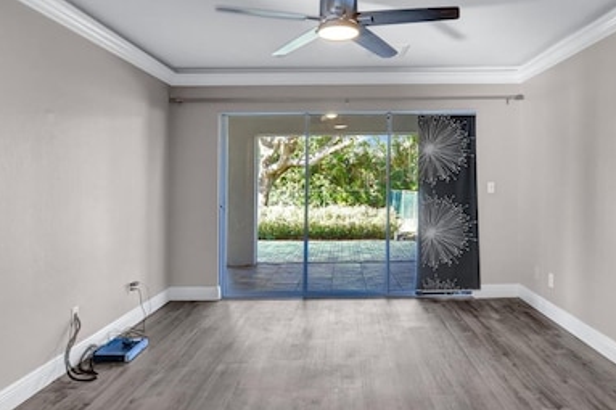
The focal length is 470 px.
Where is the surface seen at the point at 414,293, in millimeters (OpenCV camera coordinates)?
(1214, 988, 5254)

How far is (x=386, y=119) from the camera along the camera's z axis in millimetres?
5283

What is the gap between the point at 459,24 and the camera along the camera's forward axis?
352 cm

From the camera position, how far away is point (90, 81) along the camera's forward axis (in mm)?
3736

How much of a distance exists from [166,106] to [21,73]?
7.52ft

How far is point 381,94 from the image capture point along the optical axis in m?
5.08

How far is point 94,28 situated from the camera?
12.0 ft

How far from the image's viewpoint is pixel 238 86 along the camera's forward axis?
523 centimetres

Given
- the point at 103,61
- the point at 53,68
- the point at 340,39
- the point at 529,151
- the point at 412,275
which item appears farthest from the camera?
the point at 412,275

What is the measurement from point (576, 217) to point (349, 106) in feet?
8.39

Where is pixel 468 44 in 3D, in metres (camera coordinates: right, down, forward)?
(1.43, -1.43, 4.01)

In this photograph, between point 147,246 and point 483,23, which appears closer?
point 483,23

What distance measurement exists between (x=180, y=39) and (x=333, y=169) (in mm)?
2423

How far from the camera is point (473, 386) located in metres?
2.97

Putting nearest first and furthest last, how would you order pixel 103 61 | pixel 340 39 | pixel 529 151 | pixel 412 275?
pixel 340 39, pixel 103 61, pixel 529 151, pixel 412 275

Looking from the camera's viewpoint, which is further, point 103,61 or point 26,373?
point 103,61

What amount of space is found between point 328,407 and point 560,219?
2.75 m

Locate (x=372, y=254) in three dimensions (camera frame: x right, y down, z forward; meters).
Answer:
(0.93, 0.69, 6.60)

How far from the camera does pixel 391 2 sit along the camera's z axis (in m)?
3.12

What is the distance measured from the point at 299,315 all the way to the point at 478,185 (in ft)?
7.78

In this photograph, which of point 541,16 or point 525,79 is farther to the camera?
point 525,79

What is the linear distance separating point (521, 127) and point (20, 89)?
4.51 metres

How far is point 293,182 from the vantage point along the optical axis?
6310 millimetres
